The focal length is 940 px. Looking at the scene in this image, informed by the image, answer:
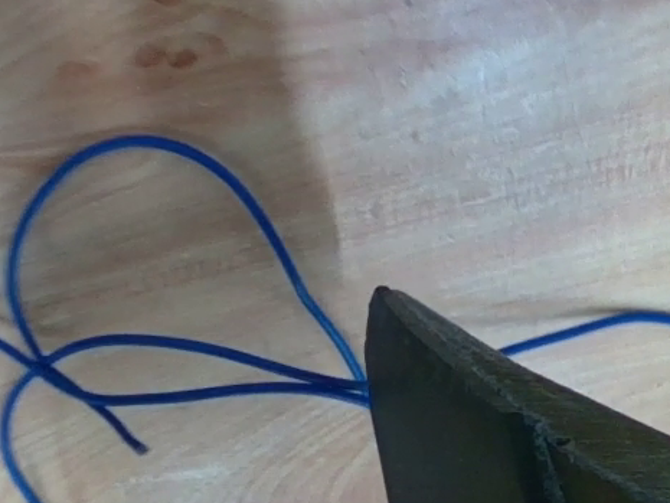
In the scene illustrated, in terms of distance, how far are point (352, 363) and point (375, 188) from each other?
0.118ft

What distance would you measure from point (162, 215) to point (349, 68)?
0.129 ft

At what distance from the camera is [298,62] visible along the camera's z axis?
14.8 centimetres

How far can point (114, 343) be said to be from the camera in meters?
0.167

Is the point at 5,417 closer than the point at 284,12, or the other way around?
the point at 284,12

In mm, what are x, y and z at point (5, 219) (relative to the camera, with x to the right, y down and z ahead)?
(-56, -5, 152)

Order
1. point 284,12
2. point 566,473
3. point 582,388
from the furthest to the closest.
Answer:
1. point 582,388
2. point 284,12
3. point 566,473

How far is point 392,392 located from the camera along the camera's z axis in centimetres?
14.0

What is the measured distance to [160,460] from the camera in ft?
0.600

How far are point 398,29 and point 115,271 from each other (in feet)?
0.204

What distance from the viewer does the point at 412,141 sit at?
15.9 cm

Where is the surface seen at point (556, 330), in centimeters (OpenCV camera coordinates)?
(3.9, 1.4, 18.4)

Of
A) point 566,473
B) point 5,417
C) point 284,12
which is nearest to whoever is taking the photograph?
point 566,473

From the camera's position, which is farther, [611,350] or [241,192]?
[611,350]

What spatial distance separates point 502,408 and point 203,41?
2.92 inches

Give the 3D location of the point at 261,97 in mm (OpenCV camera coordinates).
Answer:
(-12, -25, 150)

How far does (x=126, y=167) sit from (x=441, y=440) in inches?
2.66

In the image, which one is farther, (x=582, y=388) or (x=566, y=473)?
(x=582, y=388)

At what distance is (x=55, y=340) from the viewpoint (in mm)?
165

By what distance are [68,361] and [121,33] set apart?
6.3 centimetres

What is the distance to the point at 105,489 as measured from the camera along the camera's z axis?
0.605 ft

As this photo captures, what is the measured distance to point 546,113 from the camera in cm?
16.1

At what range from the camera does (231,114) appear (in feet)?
0.493
